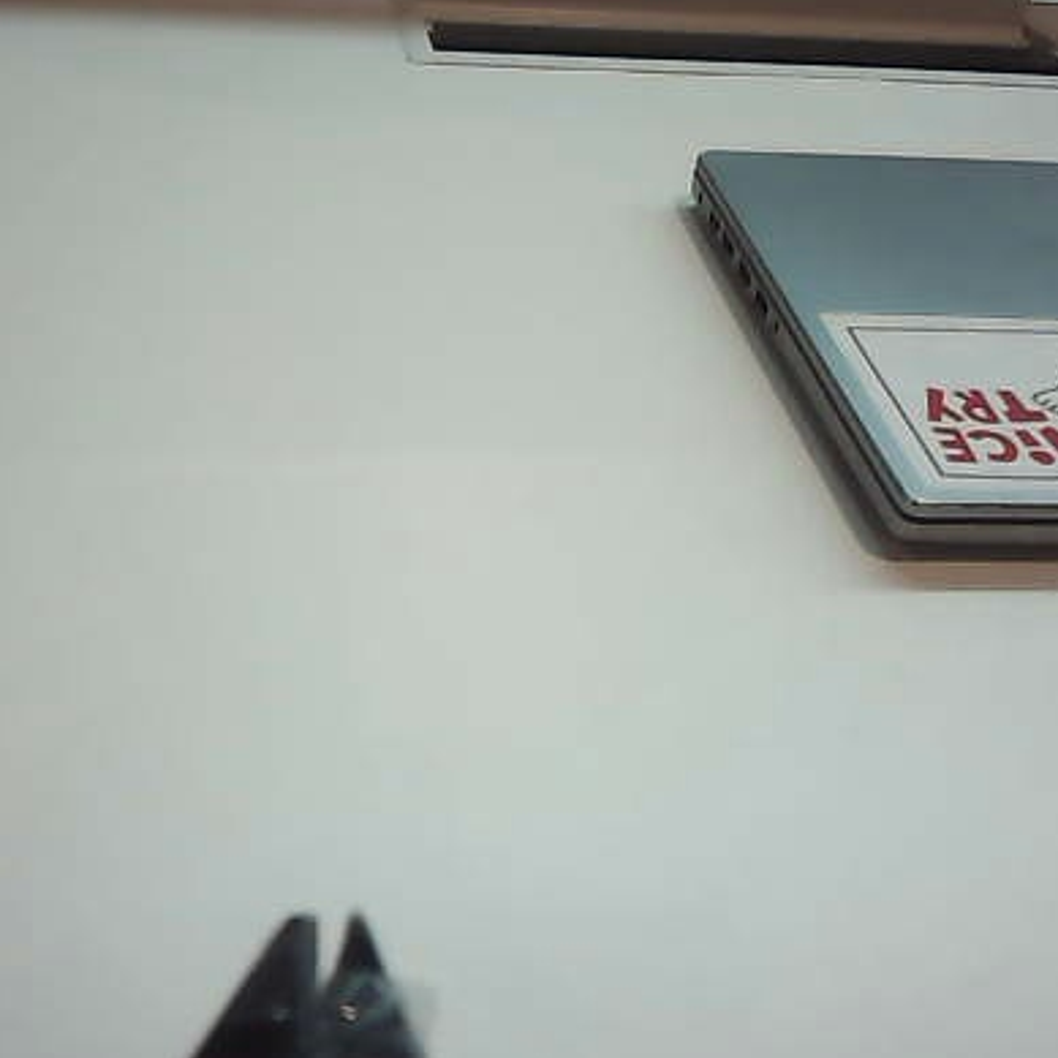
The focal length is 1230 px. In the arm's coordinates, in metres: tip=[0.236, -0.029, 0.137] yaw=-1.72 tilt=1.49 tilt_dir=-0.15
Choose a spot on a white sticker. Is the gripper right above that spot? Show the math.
White sticker: pixel (1021, 401)
Going straight down, the gripper lands: below the picture
Offset right in the picture ~ 0.178 m
Offset up in the picture ~ 0.256 m
Picture right, in the arm's axes = (cos(yaw), sin(yaw)) = (cos(-1.72), sin(-1.72)) = (-0.149, -0.989)
Picture up, in the arm's axes = (-sin(yaw), cos(yaw)) = (0.989, -0.149)
Move = offset right * picture right + offset up * picture up = 0.178 * (-0.149, -0.989) + 0.256 * (0.989, -0.149) = (0.227, -0.214) m
Goal = tip + move = (0.236, -0.029) + (0.227, -0.214) = (0.463, -0.243) m
Length of the move = sqrt(0.227**2 + (-0.214)**2) = 0.312 m
Lined up (within 0.02 m)? 0.312 >= 0.02, so no
